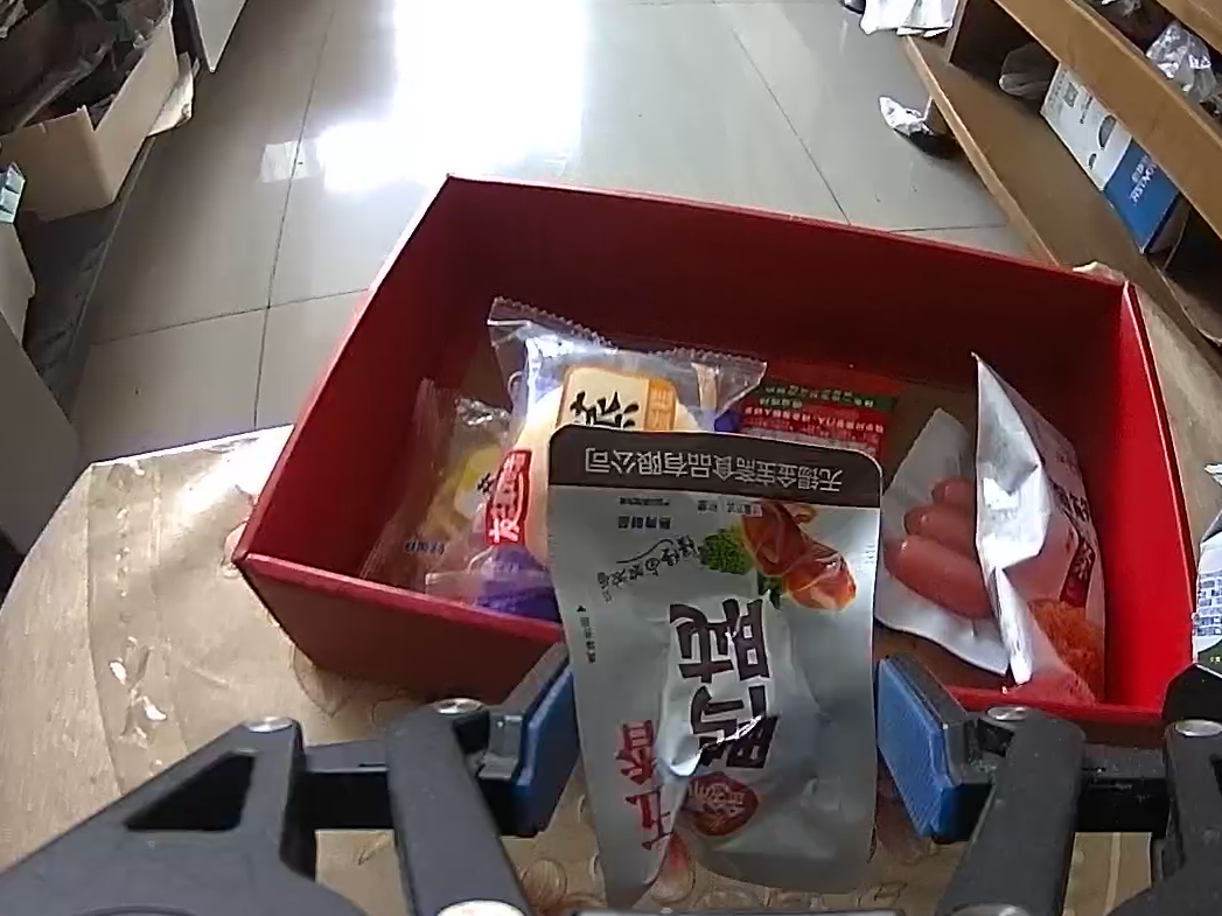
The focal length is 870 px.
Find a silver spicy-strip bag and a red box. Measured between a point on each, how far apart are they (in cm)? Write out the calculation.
Silver spicy-strip bag: pixel (710, 564), depth ≈ 14.9 cm
Red box: pixel (651, 268), depth ≈ 33.8 cm
Gap across the image ≈ 10.1 cm
Depth gap = 33.8 - 14.9 = 18.9 cm
Total distance = √(gap across the image² + depth gap²) = √(10.1² + 18.9²) = 21.4 cm
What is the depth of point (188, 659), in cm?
25.8
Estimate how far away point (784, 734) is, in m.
0.141
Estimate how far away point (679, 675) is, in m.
0.141
